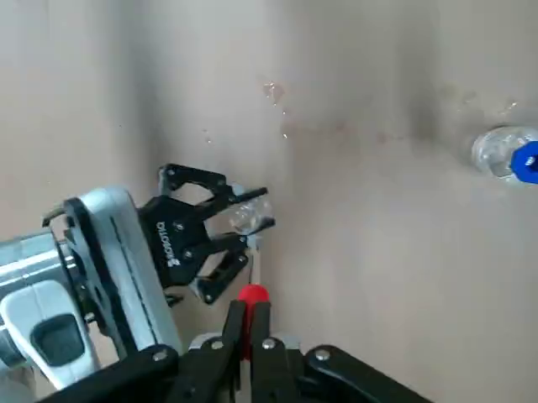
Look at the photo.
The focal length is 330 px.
What's the left/right, up/down, in/out move that gets the jaws onto the red dropper bulb at column 252, row 294?
Right 0 centimeters, then up 1 centimeter, then back 0 centimeters.
